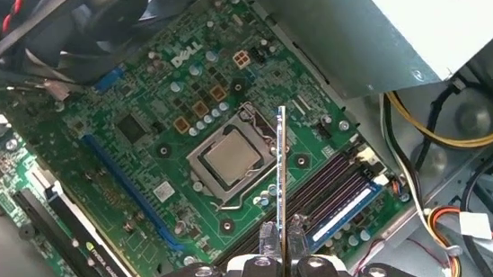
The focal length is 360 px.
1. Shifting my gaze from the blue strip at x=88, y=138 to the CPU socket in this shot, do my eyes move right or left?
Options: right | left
right
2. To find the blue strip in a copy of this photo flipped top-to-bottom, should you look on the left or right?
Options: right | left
left
